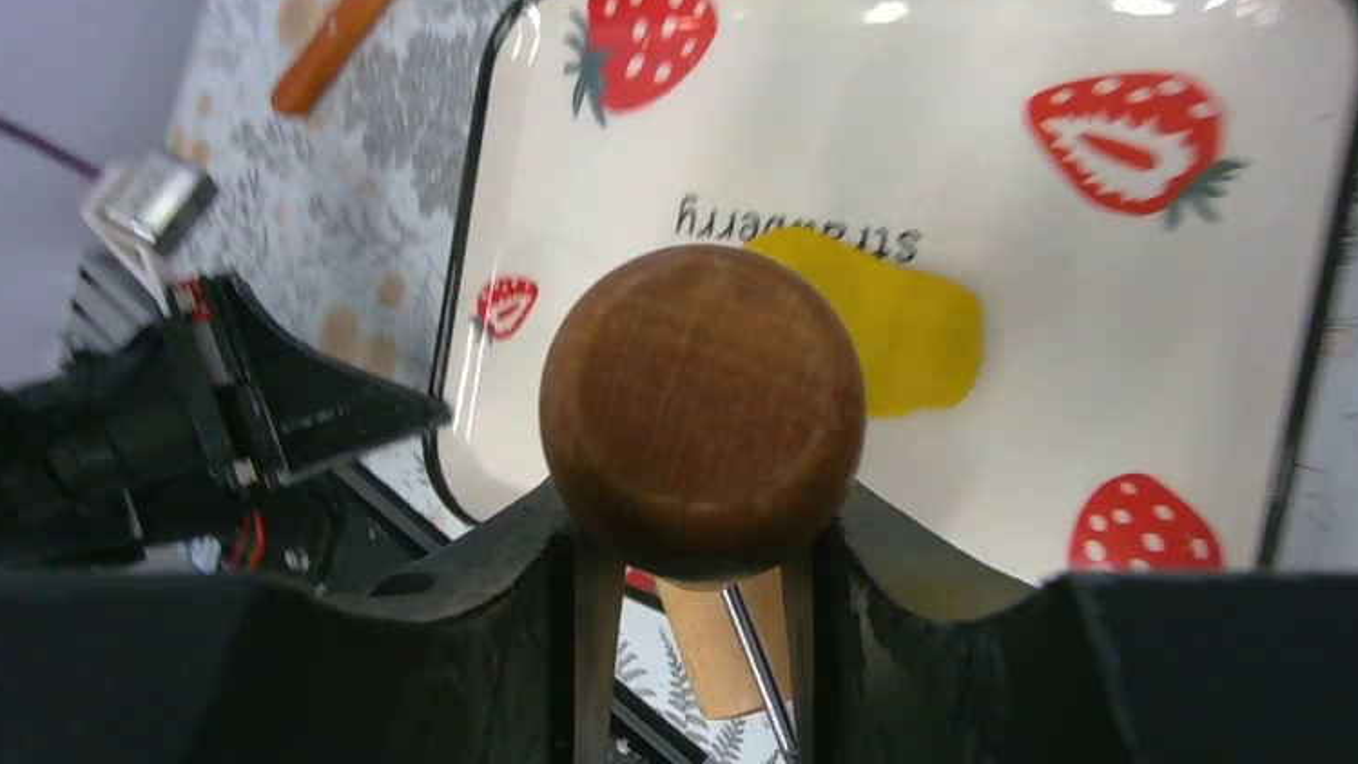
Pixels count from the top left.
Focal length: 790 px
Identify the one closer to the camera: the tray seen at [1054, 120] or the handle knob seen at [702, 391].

The handle knob, it seems.

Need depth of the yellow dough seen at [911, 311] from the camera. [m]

The depth is 0.287 meters.

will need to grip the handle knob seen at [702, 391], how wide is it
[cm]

Looks like 3.5 centimeters.

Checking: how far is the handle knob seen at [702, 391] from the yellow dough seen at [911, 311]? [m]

I get 0.220 meters.

